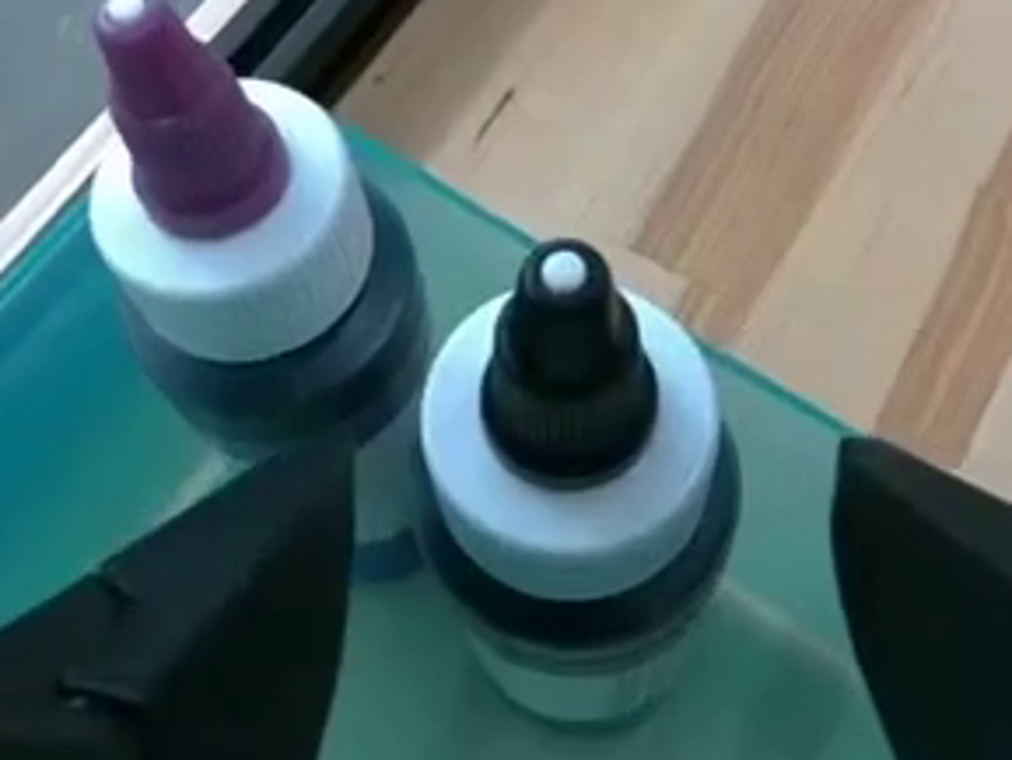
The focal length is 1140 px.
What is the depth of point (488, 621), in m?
0.126
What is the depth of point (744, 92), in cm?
23.6
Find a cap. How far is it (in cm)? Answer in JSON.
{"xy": [204, 145], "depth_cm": 11.0}
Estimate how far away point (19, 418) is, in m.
0.203
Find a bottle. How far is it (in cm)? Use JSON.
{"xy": [250, 239], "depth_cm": 11.6}
